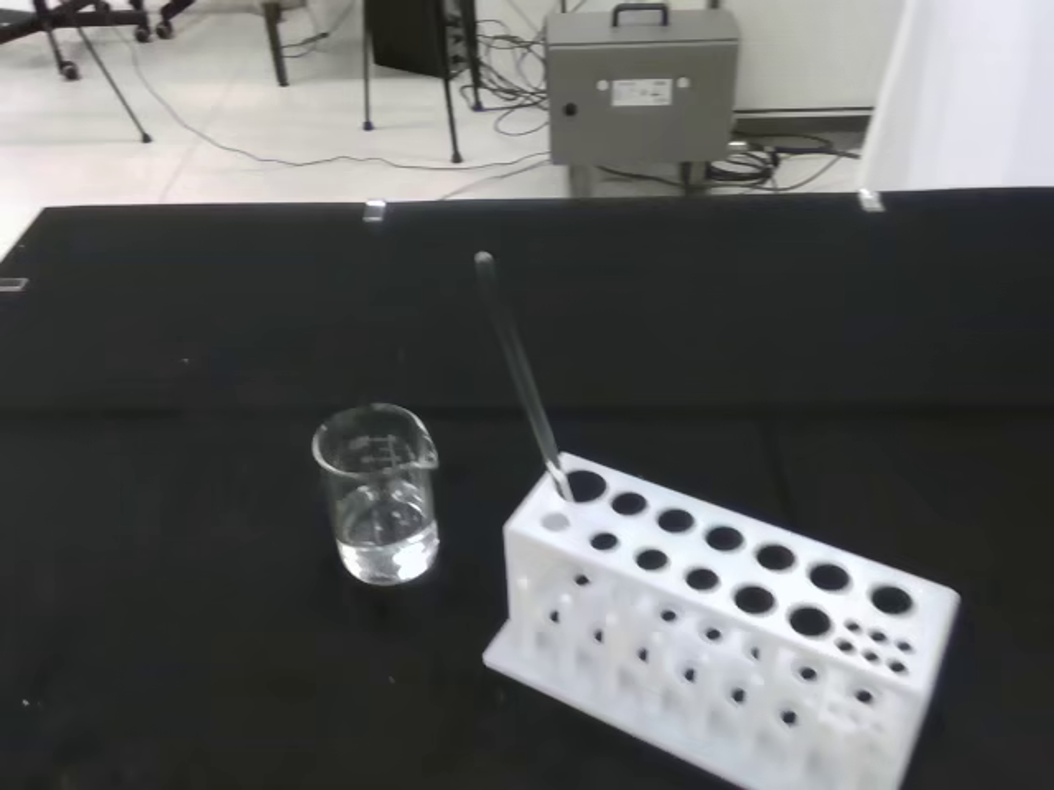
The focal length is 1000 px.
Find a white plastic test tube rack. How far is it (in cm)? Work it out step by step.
Pixel: (760, 650)
Edge pixels: (508, 567), (922, 714)
Apparent span = √((922 - 508)² + (714 - 567)²) = 439 px
Real span ≈ 22.6 cm
Depth = focal length · real span / apparent span = 1000 · 22.6 / 439 = 51.5 cm
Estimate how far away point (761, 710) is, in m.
0.526
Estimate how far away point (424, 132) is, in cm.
287.0
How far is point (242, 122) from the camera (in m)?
2.943
